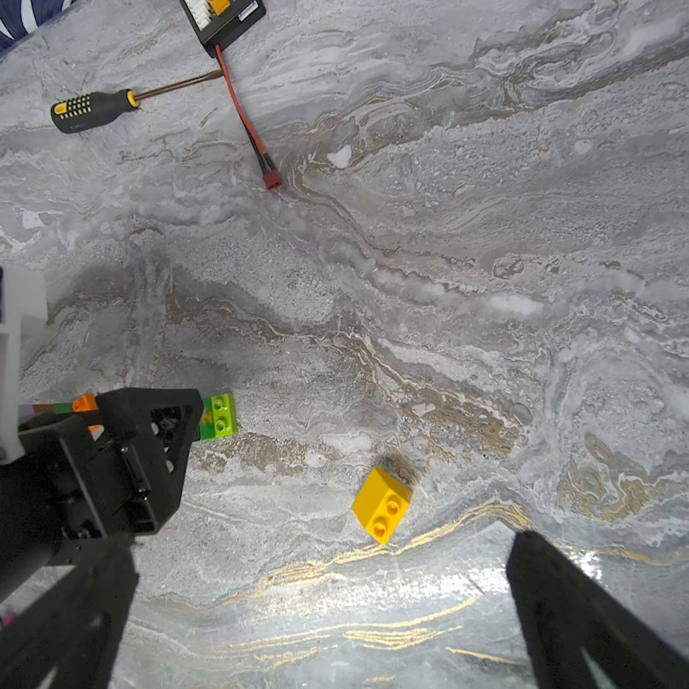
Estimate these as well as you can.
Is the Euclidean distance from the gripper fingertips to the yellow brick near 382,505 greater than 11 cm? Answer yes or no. Yes
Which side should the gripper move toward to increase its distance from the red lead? right
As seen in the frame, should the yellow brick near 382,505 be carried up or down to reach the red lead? up
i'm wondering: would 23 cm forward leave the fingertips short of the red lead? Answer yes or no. Yes
